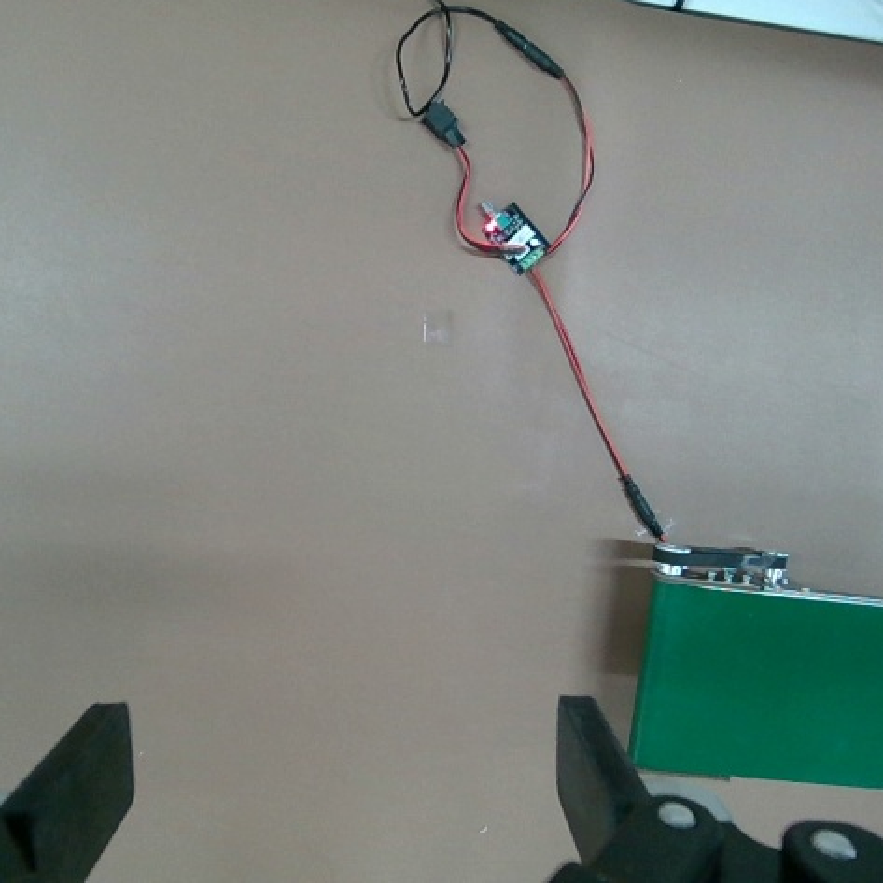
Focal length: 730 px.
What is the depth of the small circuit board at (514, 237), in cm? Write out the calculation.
Physical size: about 6.3 cm
Edge pixels: (486, 204), (536, 262)
Size in the image = sqrt((536 - 486)^2 + (262 - 204)^2) = 77 px
Depth = focal length * physical size / size in the image = 730 * 6.3 / 77 = 59.7 cm
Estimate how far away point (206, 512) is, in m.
0.600
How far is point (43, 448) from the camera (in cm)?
58.9
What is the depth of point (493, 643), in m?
0.621
